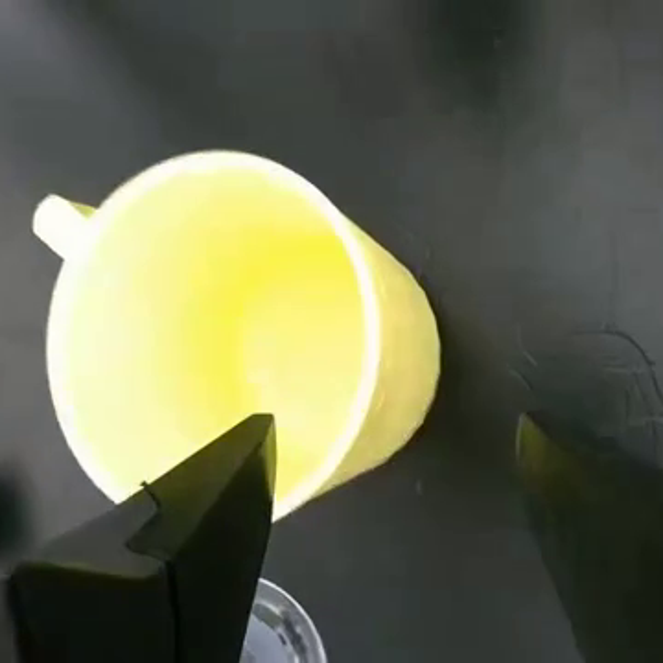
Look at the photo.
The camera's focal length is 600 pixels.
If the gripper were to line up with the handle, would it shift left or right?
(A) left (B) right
(A) left
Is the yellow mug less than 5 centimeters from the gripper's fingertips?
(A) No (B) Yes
(A) No
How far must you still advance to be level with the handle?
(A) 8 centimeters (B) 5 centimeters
(B) 5 centimeters
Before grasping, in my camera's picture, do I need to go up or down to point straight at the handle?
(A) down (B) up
(B) up
